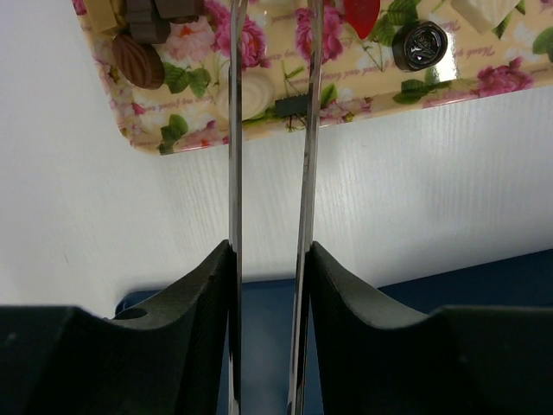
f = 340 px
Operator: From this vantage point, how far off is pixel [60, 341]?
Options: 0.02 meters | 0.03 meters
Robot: 0.03 meters
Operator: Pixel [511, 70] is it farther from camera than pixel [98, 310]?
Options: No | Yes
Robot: No
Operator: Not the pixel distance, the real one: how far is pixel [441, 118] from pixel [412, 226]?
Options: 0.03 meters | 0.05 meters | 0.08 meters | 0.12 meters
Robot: 0.08 meters
